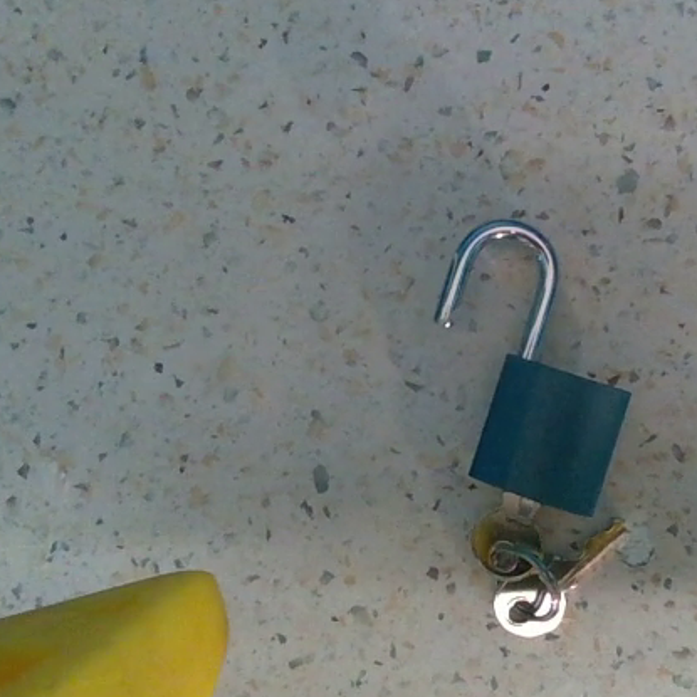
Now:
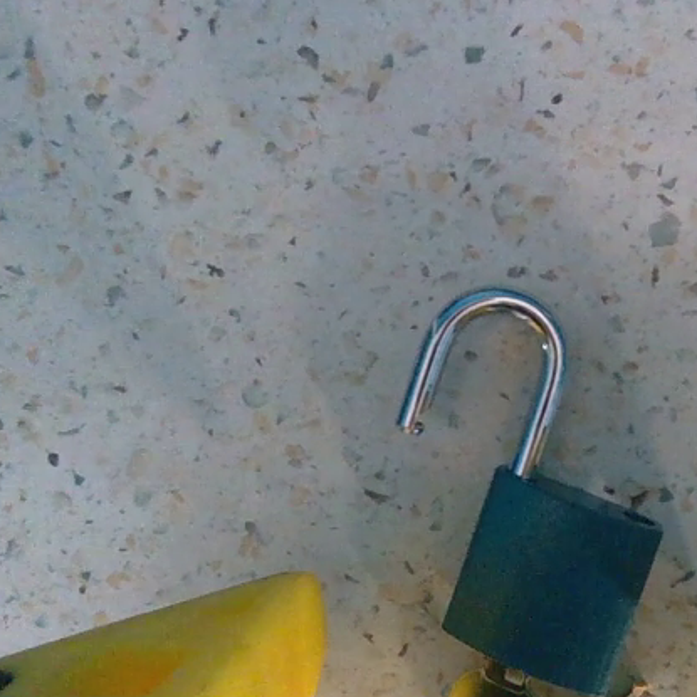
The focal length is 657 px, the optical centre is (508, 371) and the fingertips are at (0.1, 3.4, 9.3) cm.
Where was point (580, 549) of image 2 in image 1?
[573, 408]
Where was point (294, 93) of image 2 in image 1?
[348, 85]
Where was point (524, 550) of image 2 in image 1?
[531, 411]
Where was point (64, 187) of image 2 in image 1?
[170, 158]
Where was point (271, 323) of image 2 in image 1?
[332, 257]
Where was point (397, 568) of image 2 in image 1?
[431, 441]
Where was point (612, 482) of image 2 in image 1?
[593, 369]
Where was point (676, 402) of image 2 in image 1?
[639, 307]
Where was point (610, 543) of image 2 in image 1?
[595, 403]
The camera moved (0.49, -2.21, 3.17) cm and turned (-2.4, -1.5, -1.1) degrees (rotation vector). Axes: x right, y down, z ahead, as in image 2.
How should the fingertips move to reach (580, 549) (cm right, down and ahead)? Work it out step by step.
Match in image 1: (573, 408)
Lens distortion: small
Without the rotation = (573, 408) rotated by (2.4, 1.5, 1.1) degrees = (590, 382)
Shift in y = 382 - 549 = -167 px
Pixels from centre = 382 - 371 = 11 px
Depth = (focal length · move down - pixels from centre · move ahead) / shift = (657 · (-2.21) - 11 · 3.17) / (-167) = (-1451.97 - 34.87) / (-167) = -1486.84 / (-167) = 8.9 cm
Right of the camera = (x - centre x) · depth / focal length = (580 - 508) · 8.9 / 657 = 1.0 cm
Down from the camera = (y - centre y) · depth / focal length = (549 - 371) · 8.9 / 657 = 2.4 cm
From the fingertips = (right, down, depth) - fingertips = (1.0, 2.4, 8.9) - (0.1, 3.4, 9.3) = (0.9, -1.0, -0.4) cm
Would the fingertips close on that exact spot? maybe
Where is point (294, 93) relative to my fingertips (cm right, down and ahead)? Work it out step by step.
Match in image 1: (348, 85)
Lens distortion: small
Without the rotation = (348, 85) rotated by (2.4, 1.5, 1.1) degrees = (369, 51)
Shift in x = 369 - 294 = 75 px
Pixels from centre = 369 - 508 = -139 px
Depth = (focal length · move right - pixels from centre · move ahead) / shift = (657 · 0.49 - (-139) · 3.17) / 75 = (321.93 - (-440.63)) / 75 = 762.56 / 75 = 10.2 cm
Right of the camera = (x - centre x) · depth / focal length = (294 - 508) · 10.2 / 657 = -3.3 cm
Down from the camera = (y - centre y) · depth / focal length = (93 - 371) · 10.2 / 657 = -4.3 cm
From the fingertips = (right, down, depth) - fingertips = (-3.3, -4.3, 10.2) - (0.1, 3.4, 9.3) = (-3.4, -7.7, 0.9) cm
Would the fingertips close on that exact spot? no
